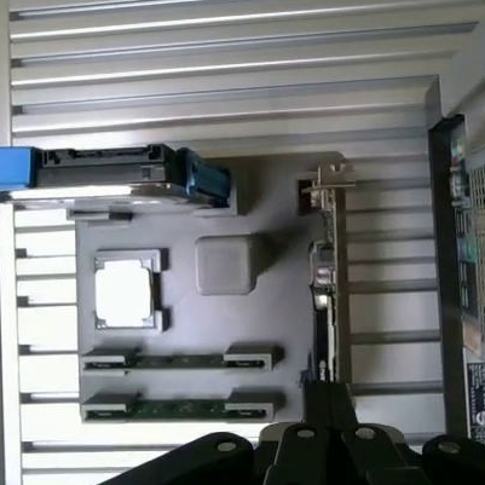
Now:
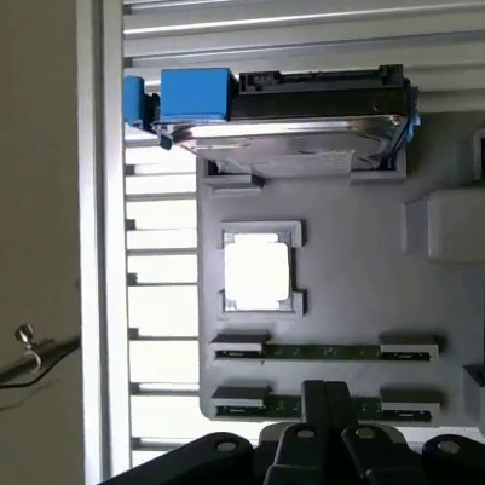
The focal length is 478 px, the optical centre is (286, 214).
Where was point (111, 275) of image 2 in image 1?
[3, 299]
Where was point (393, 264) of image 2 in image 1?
[239, 285]
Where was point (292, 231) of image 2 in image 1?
[153, 258]
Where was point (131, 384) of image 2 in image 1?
[21, 394]
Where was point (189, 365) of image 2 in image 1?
[71, 376]
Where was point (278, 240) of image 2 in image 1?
[141, 266]
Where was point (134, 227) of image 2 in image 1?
[26, 255]
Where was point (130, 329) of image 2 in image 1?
[20, 346]
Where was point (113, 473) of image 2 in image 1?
[5, 474]
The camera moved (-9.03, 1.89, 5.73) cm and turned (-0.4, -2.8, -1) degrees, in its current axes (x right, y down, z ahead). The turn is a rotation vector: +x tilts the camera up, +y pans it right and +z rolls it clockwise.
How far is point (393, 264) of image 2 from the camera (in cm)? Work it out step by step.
Match in image 1: (239, 285)
Lens distortion: small
Without the rotation = (239, 285) rotated by (0.4, 2.8, 1) degrees = (261, 281)
Shift in x = 261 - 393 = -132 px
Pixels from centre = 261 - 286 = -25 px
Depth = (focal length * move right - pixels from centre * move ahead) / shift = (478 * (-9.03) - (-25) * 5.73) / (-132) = (-4316.34 - (-143.25)) / (-132) = -4173.09 / (-132) = 31.6 cm
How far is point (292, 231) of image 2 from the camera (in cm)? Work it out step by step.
Match in image 1: (153, 258)
Lens distortion: small
Without the rotation = (153, 258) rotated by (0.4, 2.8, 1) degrees = (177, 252)
Shift in x = 177 - 292 = -115 px
Pixels from centre = 177 - 286 = -109 px
Depth = (focal length * move right - pixels from centre * move ahead) / shift = (478 * (-9.03) - (-109) * 5.73) / (-115) = (-4316.34 - (-624.57)) / (-115) = -3691.77 / (-115) = 32.1 cm
